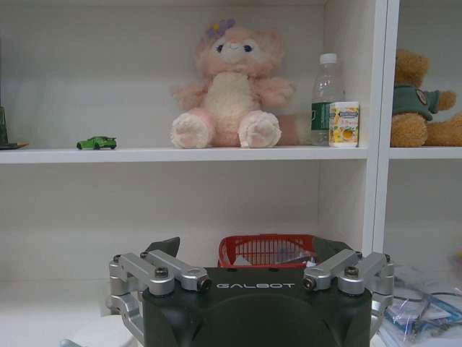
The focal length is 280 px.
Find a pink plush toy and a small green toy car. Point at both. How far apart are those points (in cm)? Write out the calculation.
Pink plush toy: pixel (236, 58), depth ≈ 56.0 cm
Small green toy car: pixel (98, 142), depth ≈ 51.5 cm
Offset across the image ≈ 30.5 cm
Depth offset = 56.0 − 51.5 = 4.5 cm
Straight-line distance = √(offset across the image² + depth offset²) = √(30.5² + 4.5²) = 30.8 cm
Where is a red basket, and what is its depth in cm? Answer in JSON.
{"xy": [265, 251], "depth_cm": 72.9}
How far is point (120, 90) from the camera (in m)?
0.677
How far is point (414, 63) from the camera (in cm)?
57.5
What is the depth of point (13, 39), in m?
0.653
